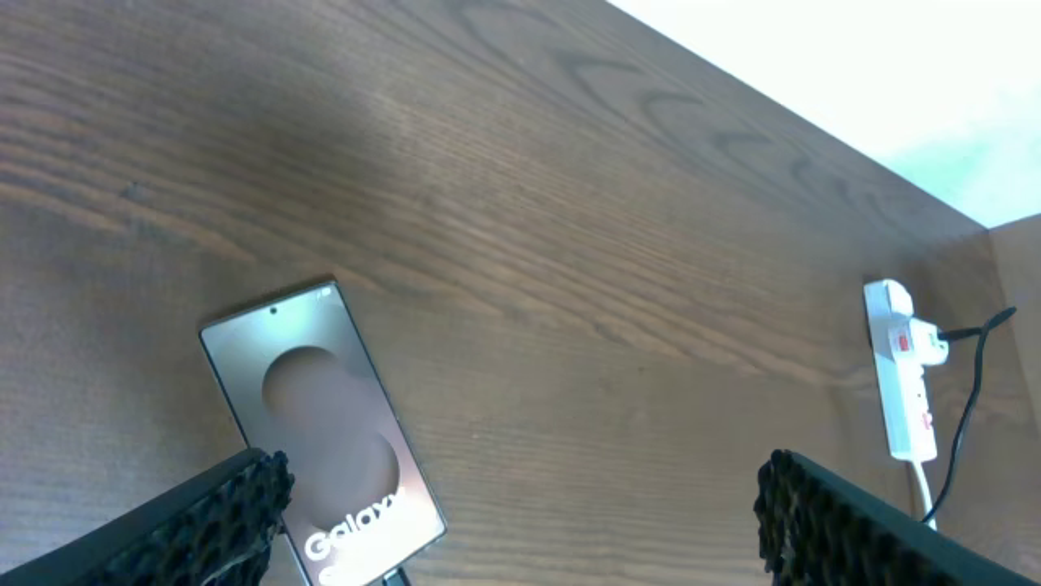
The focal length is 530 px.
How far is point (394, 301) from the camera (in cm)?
33.6
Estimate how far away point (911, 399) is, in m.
0.583
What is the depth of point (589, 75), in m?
0.486
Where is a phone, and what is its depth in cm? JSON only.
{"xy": [295, 371], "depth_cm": 28.7}
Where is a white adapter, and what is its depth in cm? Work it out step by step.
Position in the image: (908, 347)
Opposite edges: (899, 284), (928, 459)
Size in the image = √((928 − 899)² + (459 − 284)²) = 177 px
True size ≈ 20.0 cm
Distance from the camera = focal length × true size / size in the image = 530 × 20.0 / 177 = 59.9 cm
